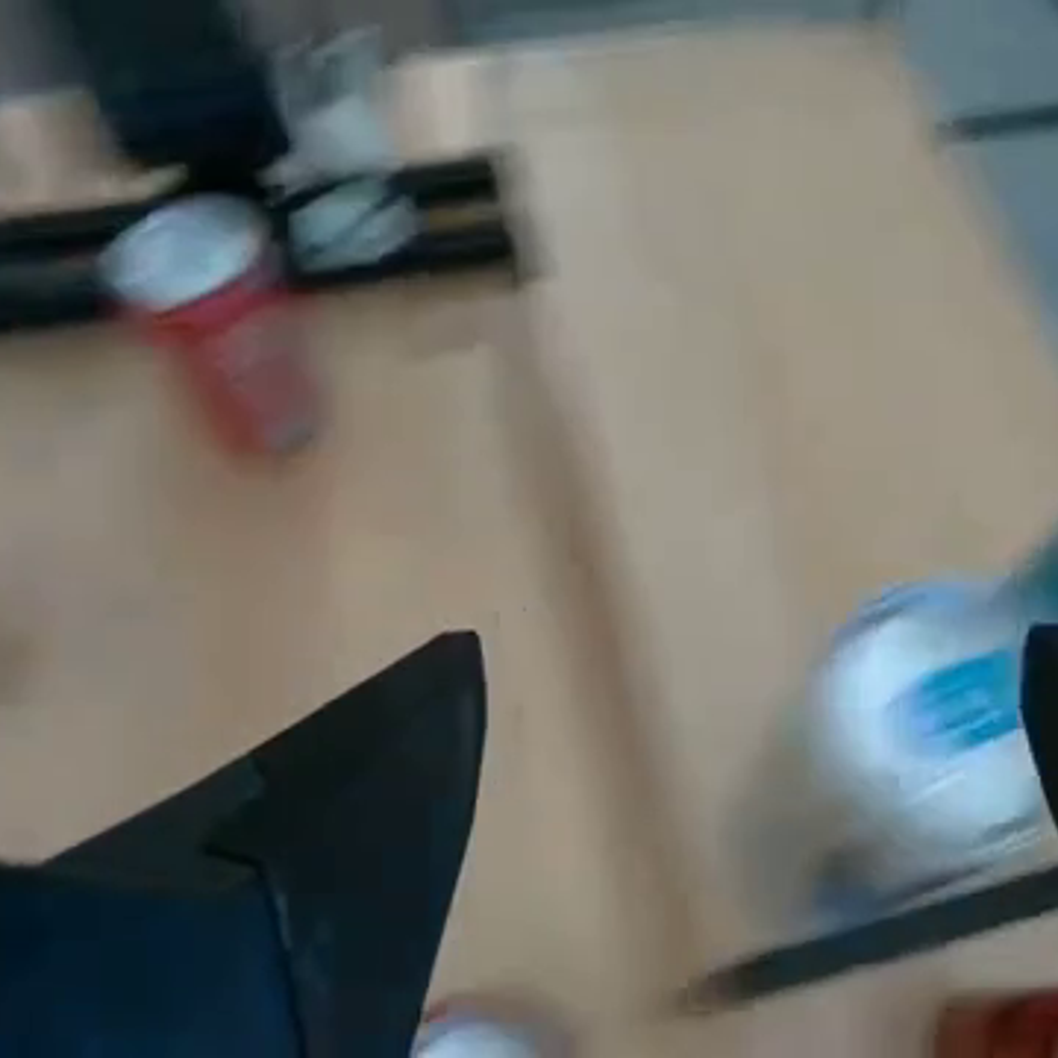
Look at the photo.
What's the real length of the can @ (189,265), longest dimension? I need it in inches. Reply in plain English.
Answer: The longest side of the can @ (189,265) is approximately 5 in.
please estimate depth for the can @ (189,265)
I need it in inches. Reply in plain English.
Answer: The can @ (189,265) lies at roughly 16 in from the camera.
